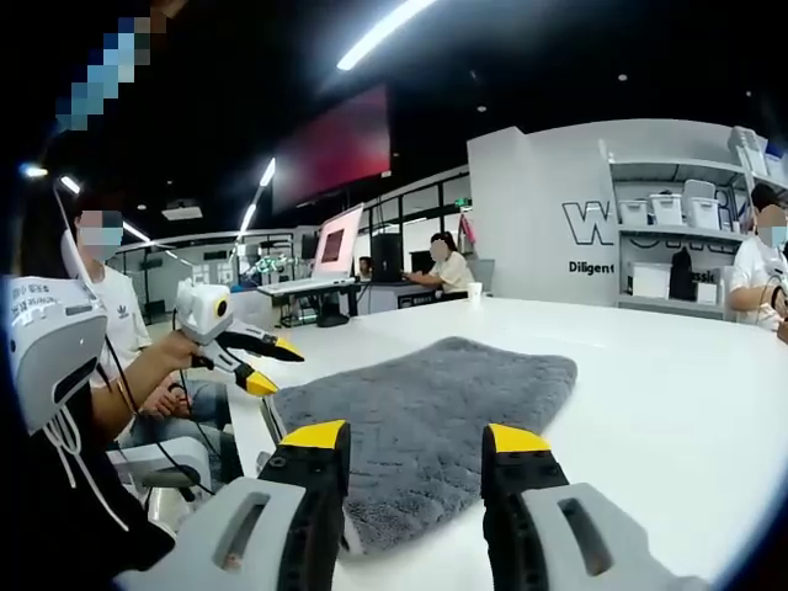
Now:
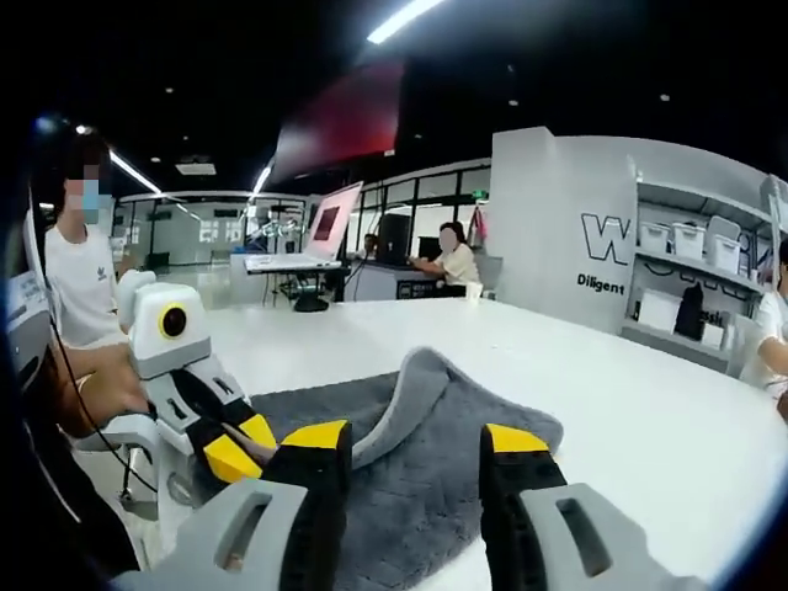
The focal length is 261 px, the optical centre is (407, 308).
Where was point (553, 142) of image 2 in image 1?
[524, 140]
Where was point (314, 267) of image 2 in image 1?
[331, 285]
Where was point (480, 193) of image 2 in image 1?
[463, 201]
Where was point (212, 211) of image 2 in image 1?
[202, 254]
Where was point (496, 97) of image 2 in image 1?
[465, 106]
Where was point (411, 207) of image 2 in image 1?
[398, 225]
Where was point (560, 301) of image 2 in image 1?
[556, 290]
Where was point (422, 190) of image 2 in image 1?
[406, 206]
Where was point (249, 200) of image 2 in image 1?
[237, 239]
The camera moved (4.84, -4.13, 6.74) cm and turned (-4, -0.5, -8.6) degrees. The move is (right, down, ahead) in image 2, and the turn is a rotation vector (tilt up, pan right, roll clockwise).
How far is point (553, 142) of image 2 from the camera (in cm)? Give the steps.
Match in image 1: (524, 140)
Lens distortion: too large to triangulate
Estimated depth ≈ 215.1 cm
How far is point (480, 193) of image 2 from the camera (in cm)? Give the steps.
Match in image 1: (463, 201)
Lens distortion: too large to triangulate
Estimated depth ≈ 355.8 cm
